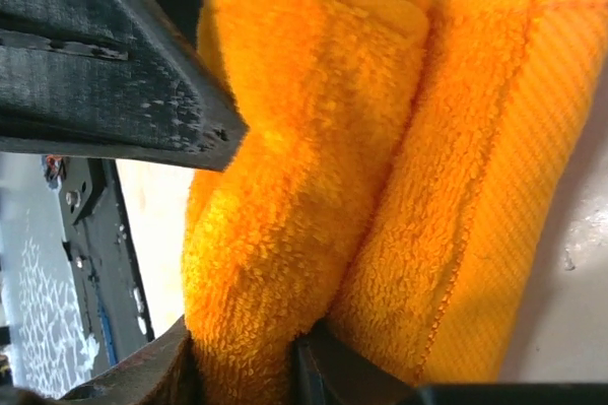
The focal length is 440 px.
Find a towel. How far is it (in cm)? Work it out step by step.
Position in the image: (363, 223)
Opposite edges: (184, 243), (536, 243)
Apparent size = 536 - 184 = 352 px
Actual size ≈ 7.5 cm
Depth = focal length · actual size / apparent size = 440 · 7.5 / 352 = 9.4 cm
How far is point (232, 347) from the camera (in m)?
0.098
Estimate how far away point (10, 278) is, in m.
0.631
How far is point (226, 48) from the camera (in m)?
0.094
